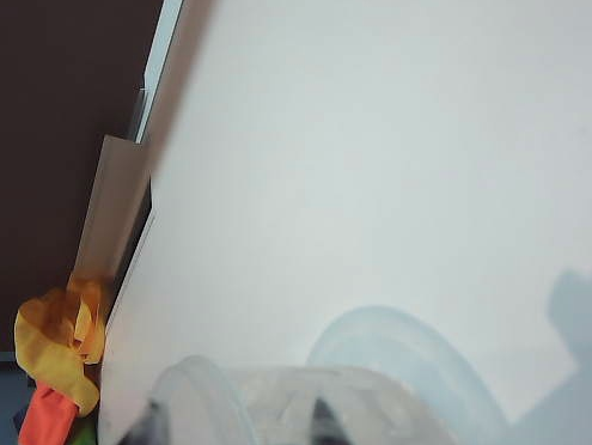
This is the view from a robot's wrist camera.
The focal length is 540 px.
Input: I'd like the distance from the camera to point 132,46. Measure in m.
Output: 0.584 meters
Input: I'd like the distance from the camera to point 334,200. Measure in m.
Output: 0.251 meters
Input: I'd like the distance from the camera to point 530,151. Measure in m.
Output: 0.154 meters
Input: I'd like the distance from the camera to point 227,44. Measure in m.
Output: 0.413 meters
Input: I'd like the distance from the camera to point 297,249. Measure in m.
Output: 0.283 meters
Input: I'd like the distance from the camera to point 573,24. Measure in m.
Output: 0.143 meters
